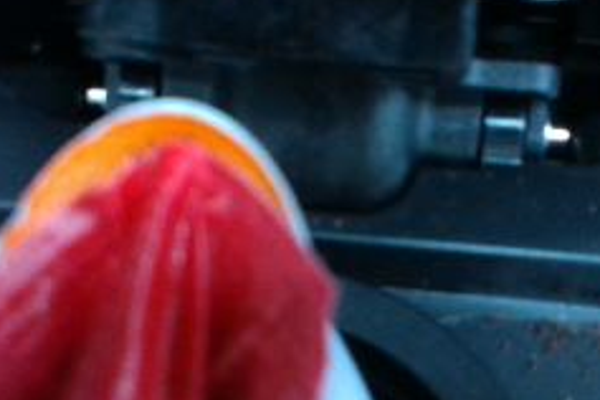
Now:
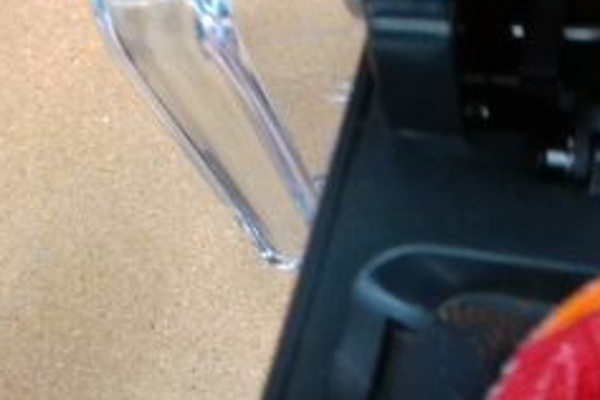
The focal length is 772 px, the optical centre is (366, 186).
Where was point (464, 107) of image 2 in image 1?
out of view
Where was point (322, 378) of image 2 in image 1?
out of view
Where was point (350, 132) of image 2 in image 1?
out of view
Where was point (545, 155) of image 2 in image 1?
[85, 92]
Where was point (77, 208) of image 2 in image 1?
out of view
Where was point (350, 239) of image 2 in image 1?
out of view
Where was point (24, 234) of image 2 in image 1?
out of view
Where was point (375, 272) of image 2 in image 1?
out of view
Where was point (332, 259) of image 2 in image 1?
out of view
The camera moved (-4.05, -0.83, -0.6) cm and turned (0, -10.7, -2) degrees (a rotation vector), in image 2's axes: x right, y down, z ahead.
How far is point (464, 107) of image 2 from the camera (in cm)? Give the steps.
In image 1: out of view, so can't triangulate
Estimated depth ≈ 10.8 cm
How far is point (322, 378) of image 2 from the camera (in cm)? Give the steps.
In image 1: out of view, so can't triangulate
Estimated depth ≈ 9.4 cm
